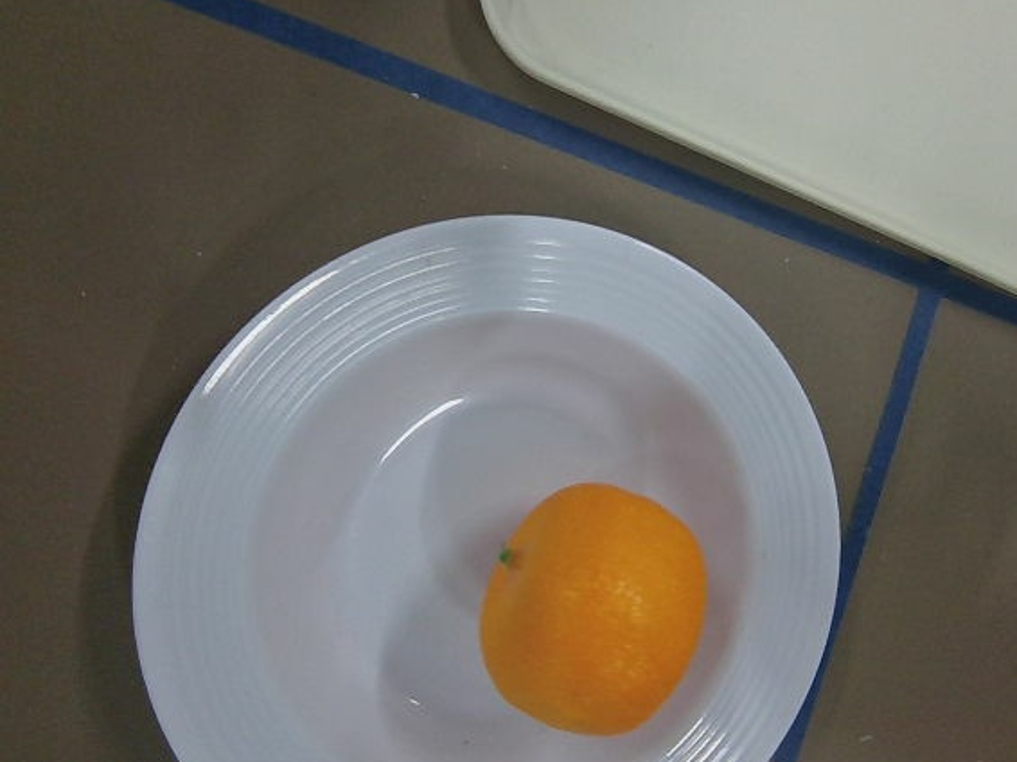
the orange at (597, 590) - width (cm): 6.6
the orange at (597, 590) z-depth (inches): 9.3
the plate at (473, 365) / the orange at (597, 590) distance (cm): 8.2
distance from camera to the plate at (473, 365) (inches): 10.7
